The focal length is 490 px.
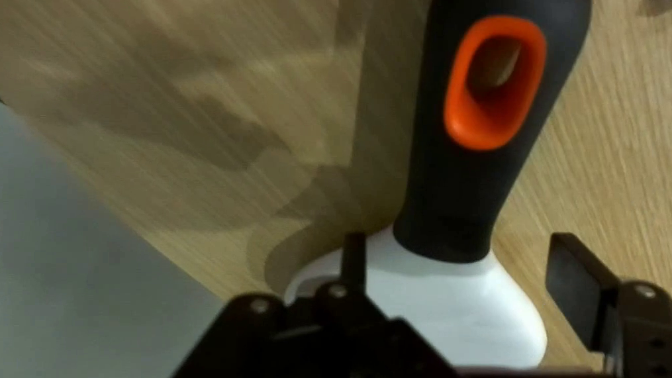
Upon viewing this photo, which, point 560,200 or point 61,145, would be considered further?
point 61,145

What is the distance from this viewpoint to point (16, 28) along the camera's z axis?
0.179 metres

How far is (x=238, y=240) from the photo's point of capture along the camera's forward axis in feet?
0.862

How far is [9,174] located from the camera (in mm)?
1057

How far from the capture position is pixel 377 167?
0.611ft

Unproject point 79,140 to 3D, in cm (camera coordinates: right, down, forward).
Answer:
(-11.3, -2.2, 22.5)

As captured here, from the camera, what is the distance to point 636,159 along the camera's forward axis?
0.150 meters

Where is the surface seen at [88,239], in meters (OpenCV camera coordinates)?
(-0.562, 0.117, 1.145)

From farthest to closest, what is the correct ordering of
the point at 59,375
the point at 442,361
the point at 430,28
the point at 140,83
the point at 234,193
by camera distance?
1. the point at 59,375
2. the point at 234,193
3. the point at 140,83
4. the point at 430,28
5. the point at 442,361

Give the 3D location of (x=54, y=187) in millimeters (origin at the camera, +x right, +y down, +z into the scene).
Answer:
(-618, -2, 1117)

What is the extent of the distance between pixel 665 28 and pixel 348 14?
0.081 meters

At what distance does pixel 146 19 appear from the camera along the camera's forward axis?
16.0 cm

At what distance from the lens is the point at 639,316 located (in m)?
0.103

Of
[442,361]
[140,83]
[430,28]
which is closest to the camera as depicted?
[442,361]

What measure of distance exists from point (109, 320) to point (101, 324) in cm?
1.8

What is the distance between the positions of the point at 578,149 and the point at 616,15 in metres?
0.047

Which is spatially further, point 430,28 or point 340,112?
point 340,112

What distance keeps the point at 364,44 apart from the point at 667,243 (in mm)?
138

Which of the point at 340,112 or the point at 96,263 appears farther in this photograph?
the point at 96,263

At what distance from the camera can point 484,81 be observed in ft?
0.450

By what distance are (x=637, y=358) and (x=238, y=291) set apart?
0.266 meters

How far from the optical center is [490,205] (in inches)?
6.20

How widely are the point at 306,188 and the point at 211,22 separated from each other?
79 millimetres
